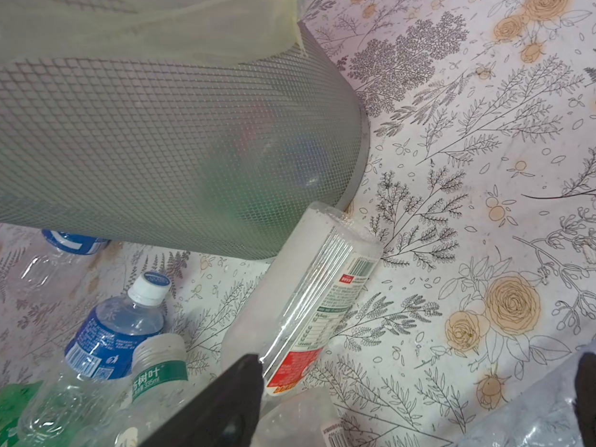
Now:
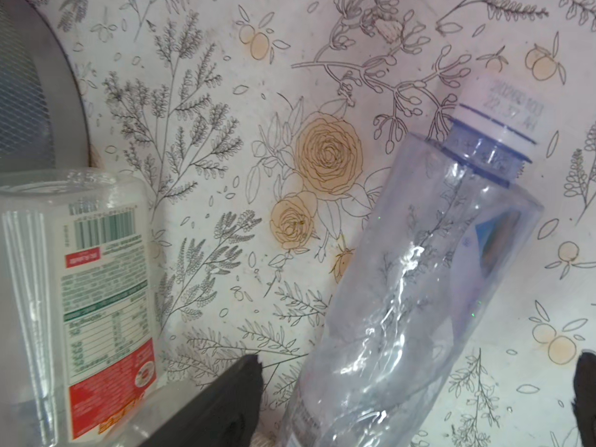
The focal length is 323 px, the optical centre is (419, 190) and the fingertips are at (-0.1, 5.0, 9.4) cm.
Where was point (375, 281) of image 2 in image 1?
[514, 413]
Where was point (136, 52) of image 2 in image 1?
[413, 170]
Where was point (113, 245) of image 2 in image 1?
[357, 278]
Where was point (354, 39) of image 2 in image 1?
[564, 246]
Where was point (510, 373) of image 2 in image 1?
out of view
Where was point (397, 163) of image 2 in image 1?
[564, 341]
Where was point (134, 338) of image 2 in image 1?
[323, 340]
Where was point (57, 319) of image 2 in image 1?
[315, 307]
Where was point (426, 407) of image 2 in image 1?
out of view
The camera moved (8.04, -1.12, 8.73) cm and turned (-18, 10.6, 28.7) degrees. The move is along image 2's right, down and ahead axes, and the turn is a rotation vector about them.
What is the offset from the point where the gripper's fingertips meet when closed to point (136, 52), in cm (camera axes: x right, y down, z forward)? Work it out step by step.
Match in image 1: (413, 170)
Lens distortion: small
With the camera's turn undone = (413, 170) rotated by (18, -10.6, -28.7) degrees = (315, 87)
Shift in x = 315 − 136 = 179 px
Pixels from centre = 315 − 419 = -104 px
Depth = (focal length × move right − pixels from centre × move ahead) / shift = (323 × 8.04 − (-104) × 8.73) / 179 = (2596.92 − (-907.92)) / 179 = 3504.84 / 179 = 19.6 cm
Right of the camera ≈ -17.3 cm
Down from the camera ≈ -7.9 cm
Offset = (right, down, depth) − fingertips = (-17.3, -7.9, 19.6) − (-0.1, 5.0, 9.4) = (-17.2, -12.9, 10.2) cm
If I closed now, would that point be between the fingertips? no
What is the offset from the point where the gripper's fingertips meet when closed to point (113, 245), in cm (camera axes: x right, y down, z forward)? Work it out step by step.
Match in image 1: (357, 278)
Lens distortion: small
With the camera's turn undone = (357, 278) rotated by (18, -10.6, -28.7) degrees = (325, 213)
Shift in x = 325 − 113 = 212 px
Pixels from centre = 325 − 419 = -94 px
Depth = (focal length × move right − pixels from centre × move ahead) / shift = (323 × 8.04 − (-94) × 8.73) / 212 = (2596.92 − (-820.62)) / 212 = 3417.54 / 212 = 16.1 cm
Right of the camera = (x − centre x) × depth / focal length = (113 − 419) × 16.1 / 323 = -15.3 cm
Down from the camera = (y − centre y) × depth / focal length = (245 − 190) × 16.1 / 323 = 2.7 cm
Offset = (right, down, depth) − fingertips = (-15.3, 2.7, 16.1) − (-0.1, 5.0, 9.4) = (-15.2, -2.3, 6.7) cm
If I closed now, would that point be between the fingertips? no
